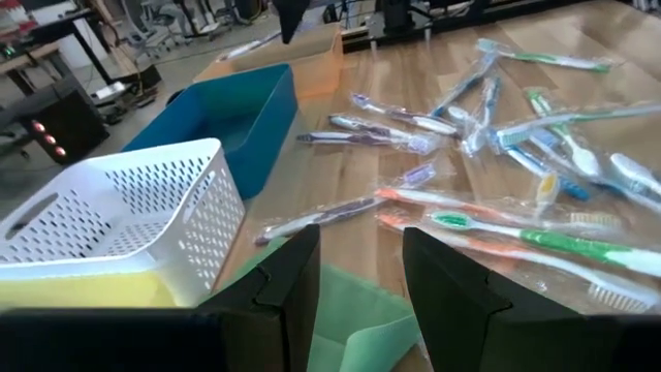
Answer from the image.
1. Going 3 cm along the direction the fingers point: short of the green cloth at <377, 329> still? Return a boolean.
True
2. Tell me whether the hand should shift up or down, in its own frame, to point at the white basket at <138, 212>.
Down.
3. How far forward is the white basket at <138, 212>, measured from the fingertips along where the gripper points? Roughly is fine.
Roughly 27 cm.
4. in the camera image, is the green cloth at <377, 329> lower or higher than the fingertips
Lower.
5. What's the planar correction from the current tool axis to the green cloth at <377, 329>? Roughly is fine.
Right: 2 cm / down: 9 cm.
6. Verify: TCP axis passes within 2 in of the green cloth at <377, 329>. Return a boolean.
False
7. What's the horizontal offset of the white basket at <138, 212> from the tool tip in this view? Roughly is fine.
Left: 24 cm.
